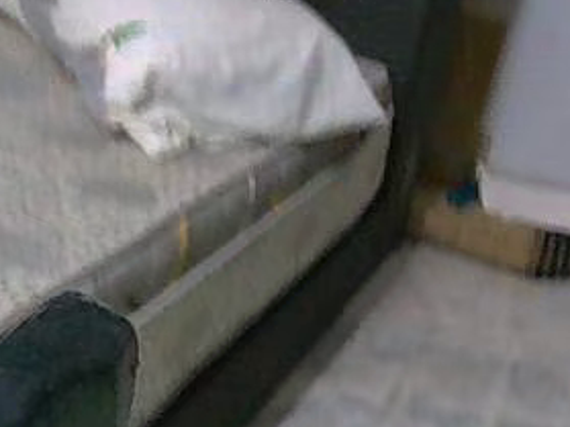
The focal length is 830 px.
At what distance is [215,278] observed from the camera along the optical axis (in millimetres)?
914

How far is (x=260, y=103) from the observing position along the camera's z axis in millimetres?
1040

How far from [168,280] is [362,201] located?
0.513 m

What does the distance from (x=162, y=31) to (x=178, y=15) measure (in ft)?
0.127

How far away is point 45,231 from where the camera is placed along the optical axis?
807mm

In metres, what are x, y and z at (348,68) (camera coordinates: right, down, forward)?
(0.083, -0.185, 1.088)

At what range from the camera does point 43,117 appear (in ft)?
3.356

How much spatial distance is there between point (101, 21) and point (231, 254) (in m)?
0.345

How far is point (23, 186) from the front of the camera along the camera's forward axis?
2.869 feet

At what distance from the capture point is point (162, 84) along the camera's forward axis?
997mm

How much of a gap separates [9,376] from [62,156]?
0.898 meters

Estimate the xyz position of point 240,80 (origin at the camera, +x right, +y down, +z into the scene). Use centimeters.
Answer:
(-5.3, -15.8, 103.0)

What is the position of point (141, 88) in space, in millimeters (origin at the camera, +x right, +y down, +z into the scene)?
(-164, -141, 990)

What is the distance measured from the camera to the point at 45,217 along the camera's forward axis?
0.829m

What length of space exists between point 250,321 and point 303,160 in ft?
0.710

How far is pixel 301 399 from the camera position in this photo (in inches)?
46.83

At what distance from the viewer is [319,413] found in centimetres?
116.8

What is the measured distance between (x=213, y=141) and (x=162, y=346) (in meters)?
0.281
